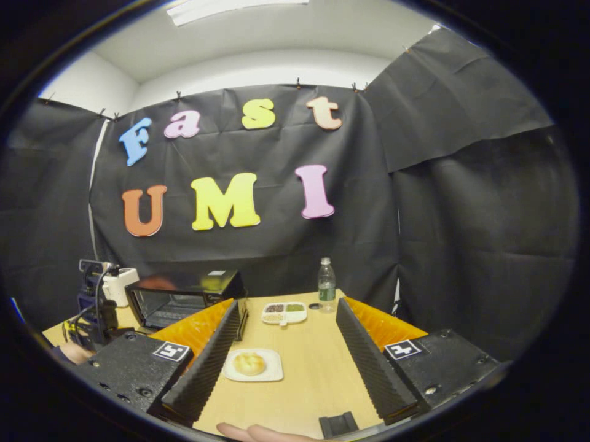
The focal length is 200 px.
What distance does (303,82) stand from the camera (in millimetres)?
1066

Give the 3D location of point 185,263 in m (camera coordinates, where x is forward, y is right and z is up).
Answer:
(0.898, -0.576, -0.250)

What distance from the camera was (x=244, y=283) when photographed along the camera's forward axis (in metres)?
0.919

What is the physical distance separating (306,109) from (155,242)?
49.73 inches

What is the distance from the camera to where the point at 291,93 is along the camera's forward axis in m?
1.040

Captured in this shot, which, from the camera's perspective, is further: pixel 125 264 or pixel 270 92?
pixel 270 92

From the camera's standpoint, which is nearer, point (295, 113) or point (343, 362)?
point (343, 362)

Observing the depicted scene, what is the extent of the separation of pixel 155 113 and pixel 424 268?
191.5 cm

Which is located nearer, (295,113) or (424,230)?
(424,230)

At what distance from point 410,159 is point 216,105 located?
1181 millimetres

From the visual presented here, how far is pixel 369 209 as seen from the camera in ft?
3.264

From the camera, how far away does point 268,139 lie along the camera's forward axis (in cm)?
101.5

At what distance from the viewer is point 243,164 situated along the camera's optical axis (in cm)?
99.8

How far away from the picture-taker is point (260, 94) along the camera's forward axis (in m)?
1.011

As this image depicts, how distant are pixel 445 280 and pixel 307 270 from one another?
2.226 feet

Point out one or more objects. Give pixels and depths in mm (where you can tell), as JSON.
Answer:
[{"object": "oven", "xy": [179, 294]}, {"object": "bottle", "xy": [326, 285], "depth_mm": 609}, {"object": "bun", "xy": [249, 363], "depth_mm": 312}]

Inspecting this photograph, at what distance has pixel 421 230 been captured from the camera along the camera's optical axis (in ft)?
2.624

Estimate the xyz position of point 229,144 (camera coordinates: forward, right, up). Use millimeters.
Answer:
(991, -364, 494)
